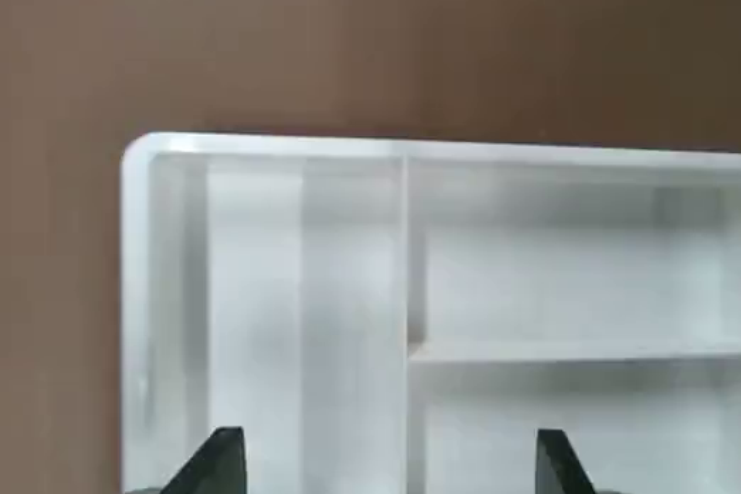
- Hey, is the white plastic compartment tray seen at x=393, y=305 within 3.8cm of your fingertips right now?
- No.
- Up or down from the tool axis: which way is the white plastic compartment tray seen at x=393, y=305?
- Up.
